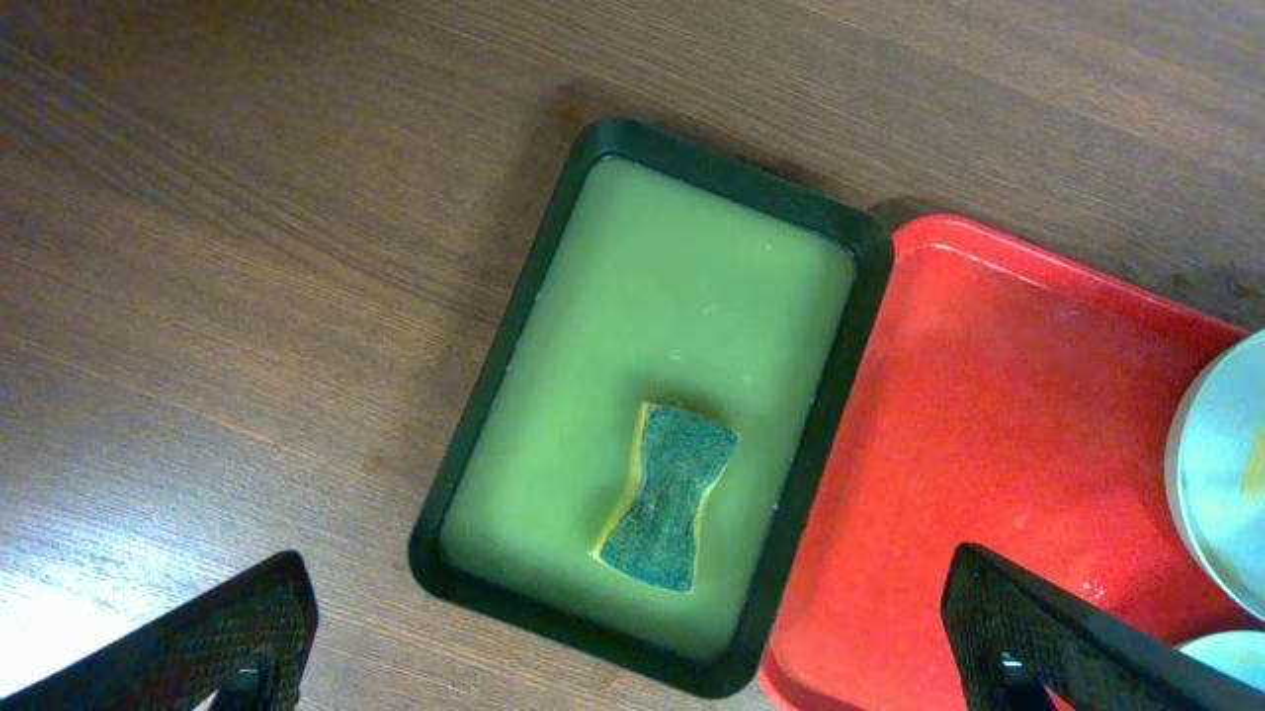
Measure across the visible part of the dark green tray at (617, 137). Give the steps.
Physical size ≈ 28.0 cm
Edges: (568, 644), (749, 165)
Size in pixels = √((749 − 568)² + (644 − 165)²) = 512 px
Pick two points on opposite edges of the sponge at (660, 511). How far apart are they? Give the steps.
Physical size ≈ 9.5 cm
Edges: (639, 579), (693, 413)
Size in pixels = √((693 − 639)² + (579 − 413)²) = 175 px
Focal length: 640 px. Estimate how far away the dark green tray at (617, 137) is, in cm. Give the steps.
Depth = focal length × physical size / size in pixels = 640 × 28.0 / 512 = 35.0 cm
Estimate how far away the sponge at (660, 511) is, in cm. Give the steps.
Depth = focal length × physical size / size in pixels = 640 × 9.5 / 175 = 34.7 cm
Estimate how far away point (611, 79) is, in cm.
39.9
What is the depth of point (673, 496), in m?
0.351
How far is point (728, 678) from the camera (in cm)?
33.2
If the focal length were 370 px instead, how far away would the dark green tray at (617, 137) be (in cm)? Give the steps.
Depth = focal length × physical size / size in pixels = 370 × 28.0 / 512 = 20.2 cm
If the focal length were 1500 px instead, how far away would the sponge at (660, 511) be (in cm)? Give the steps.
Depth = focal length × physical size / size in pixels = 1500 × 9.5 / 175 = 81.4 cm
